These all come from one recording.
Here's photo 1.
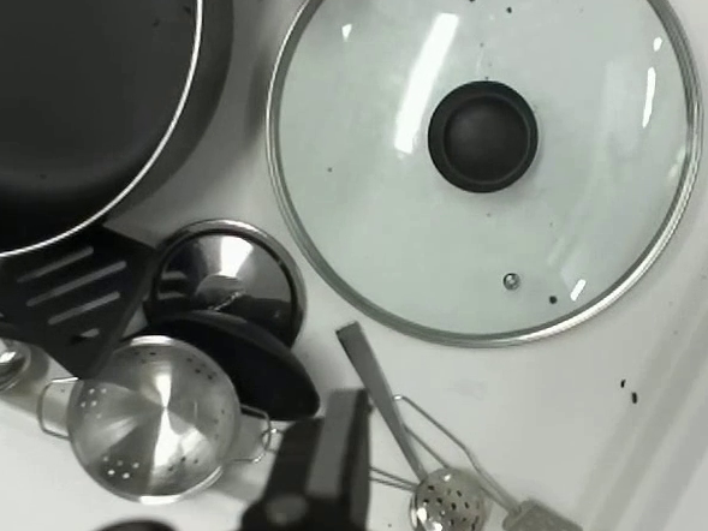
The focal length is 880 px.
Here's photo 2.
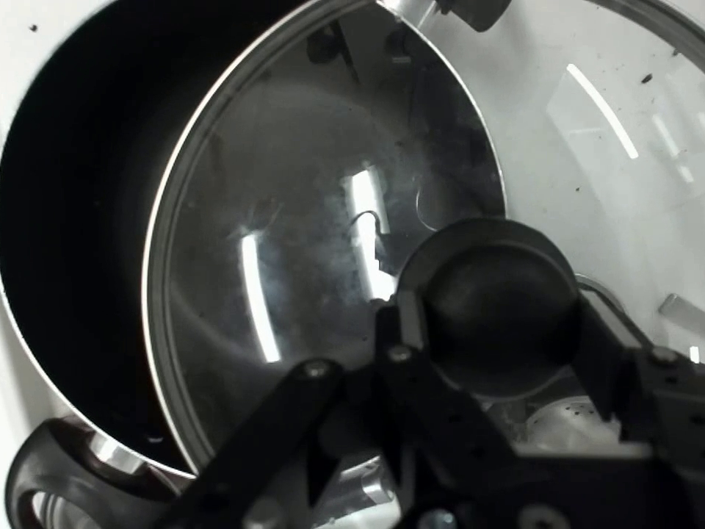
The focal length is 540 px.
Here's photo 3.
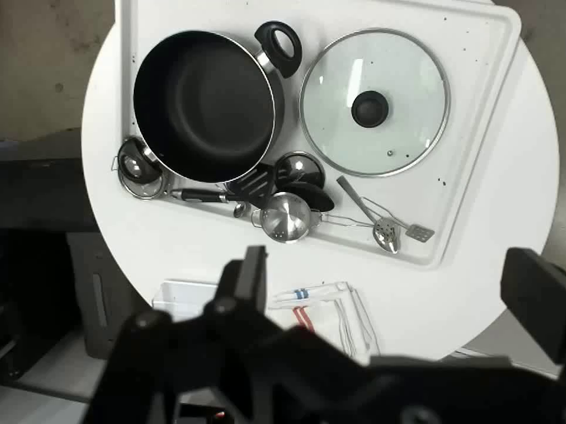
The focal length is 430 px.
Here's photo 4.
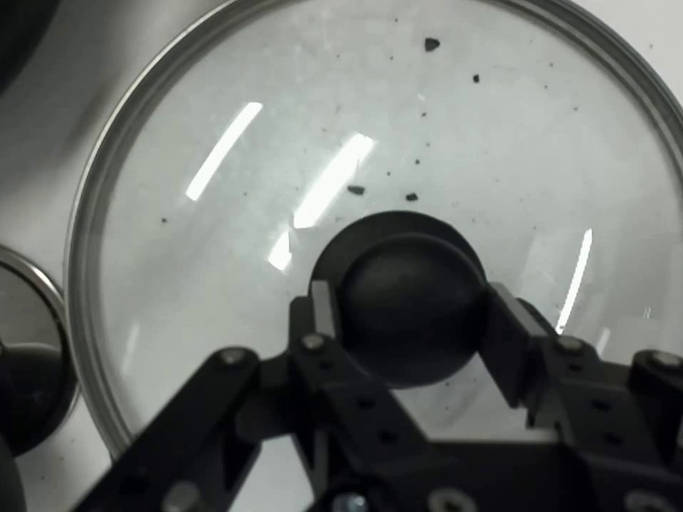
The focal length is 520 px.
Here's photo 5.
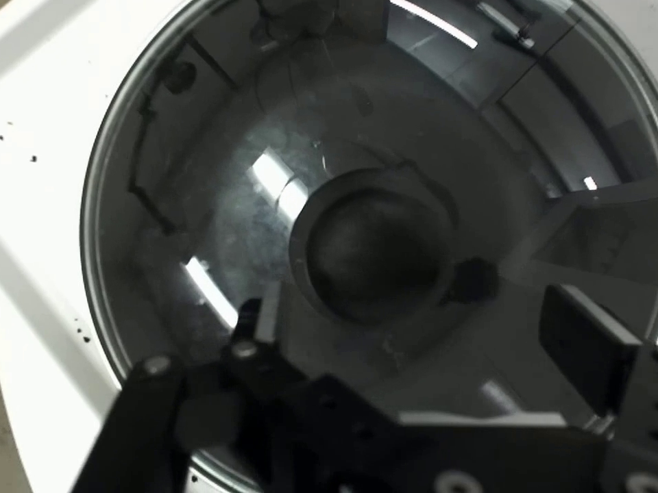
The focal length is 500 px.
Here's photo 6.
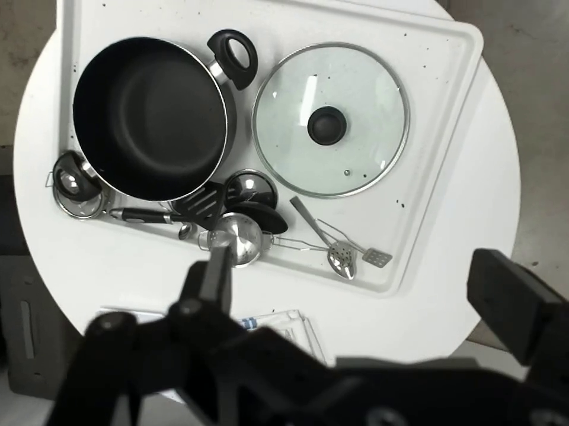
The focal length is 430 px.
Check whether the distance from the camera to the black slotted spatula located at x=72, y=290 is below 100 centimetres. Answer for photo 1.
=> yes
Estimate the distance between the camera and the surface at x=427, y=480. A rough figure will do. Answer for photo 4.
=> approx. 8 centimetres
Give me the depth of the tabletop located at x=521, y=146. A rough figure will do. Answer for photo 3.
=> approx. 69 centimetres
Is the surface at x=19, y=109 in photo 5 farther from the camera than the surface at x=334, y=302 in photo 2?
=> yes
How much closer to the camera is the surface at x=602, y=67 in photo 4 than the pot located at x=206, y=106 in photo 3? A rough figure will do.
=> 61 centimetres
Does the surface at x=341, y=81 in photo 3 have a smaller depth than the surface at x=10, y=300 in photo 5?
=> no
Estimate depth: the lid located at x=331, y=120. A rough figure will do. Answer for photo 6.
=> approx. 64 centimetres
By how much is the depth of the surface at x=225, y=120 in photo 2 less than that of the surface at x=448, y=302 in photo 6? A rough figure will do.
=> 57 centimetres
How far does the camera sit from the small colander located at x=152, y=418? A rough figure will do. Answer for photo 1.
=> approx. 51 centimetres
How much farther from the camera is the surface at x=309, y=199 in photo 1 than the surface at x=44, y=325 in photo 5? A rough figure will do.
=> 21 centimetres
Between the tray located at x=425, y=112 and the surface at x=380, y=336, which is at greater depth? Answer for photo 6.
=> the surface at x=380, y=336
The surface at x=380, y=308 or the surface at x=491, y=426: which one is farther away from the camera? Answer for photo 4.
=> the surface at x=491, y=426
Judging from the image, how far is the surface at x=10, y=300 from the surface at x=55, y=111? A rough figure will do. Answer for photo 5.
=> approx. 12 centimetres
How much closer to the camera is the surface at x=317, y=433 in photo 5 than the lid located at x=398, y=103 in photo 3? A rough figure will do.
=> 63 centimetres
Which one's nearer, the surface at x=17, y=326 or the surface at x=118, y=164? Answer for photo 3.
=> the surface at x=118, y=164
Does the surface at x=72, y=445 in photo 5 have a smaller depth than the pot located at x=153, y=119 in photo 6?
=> yes
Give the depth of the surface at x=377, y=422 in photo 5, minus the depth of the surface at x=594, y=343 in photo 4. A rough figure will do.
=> -12 centimetres
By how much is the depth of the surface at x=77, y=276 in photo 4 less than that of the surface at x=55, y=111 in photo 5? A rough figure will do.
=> 11 centimetres
